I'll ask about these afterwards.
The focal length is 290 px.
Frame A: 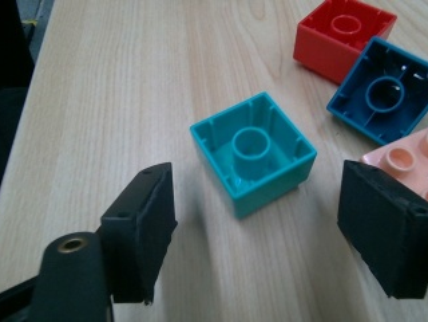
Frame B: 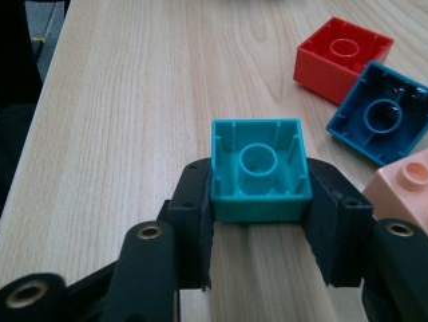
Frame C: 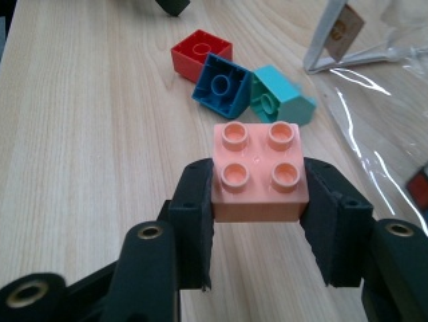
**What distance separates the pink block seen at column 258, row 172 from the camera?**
roughly 0.100 metres

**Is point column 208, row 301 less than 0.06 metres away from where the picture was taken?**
no

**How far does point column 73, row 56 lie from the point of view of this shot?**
roughly 0.240 metres

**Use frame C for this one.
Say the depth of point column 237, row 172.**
roughly 0.099 metres

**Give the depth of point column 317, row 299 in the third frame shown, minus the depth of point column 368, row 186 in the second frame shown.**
0.043 metres

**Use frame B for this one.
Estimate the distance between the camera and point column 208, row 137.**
roughly 0.135 metres

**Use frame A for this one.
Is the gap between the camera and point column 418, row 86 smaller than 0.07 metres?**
no

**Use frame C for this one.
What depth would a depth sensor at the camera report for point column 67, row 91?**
roughly 0.218 metres

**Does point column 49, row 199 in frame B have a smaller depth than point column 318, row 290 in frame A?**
no

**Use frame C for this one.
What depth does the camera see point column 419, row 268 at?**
roughly 0.053 metres

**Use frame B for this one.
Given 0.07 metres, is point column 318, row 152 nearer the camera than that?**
no

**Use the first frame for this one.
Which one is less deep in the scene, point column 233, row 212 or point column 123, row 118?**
point column 233, row 212

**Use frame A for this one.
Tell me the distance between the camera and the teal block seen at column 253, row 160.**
roughly 0.094 metres

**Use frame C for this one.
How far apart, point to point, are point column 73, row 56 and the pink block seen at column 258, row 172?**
roughly 0.209 metres

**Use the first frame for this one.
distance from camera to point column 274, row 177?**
roughly 0.090 metres

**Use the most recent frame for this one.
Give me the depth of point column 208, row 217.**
roughly 0.081 metres

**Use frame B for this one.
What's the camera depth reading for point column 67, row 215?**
roughly 0.121 metres

